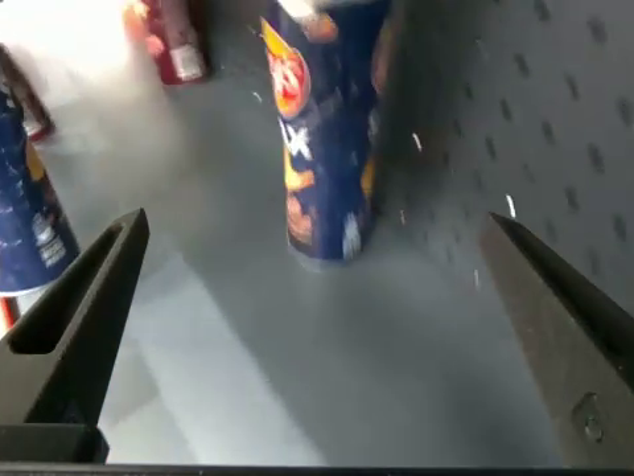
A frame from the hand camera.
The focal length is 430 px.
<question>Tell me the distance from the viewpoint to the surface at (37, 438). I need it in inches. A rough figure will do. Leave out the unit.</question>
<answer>2</answer>
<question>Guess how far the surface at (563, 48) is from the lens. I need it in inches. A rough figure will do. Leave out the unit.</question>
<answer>7</answer>
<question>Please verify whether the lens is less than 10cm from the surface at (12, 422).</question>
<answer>yep</answer>
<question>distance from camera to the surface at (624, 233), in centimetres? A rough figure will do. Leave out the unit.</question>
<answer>21</answer>
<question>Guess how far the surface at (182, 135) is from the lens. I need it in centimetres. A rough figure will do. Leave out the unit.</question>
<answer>44</answer>
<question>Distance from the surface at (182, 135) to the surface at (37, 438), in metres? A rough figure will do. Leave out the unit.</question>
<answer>0.42</answer>
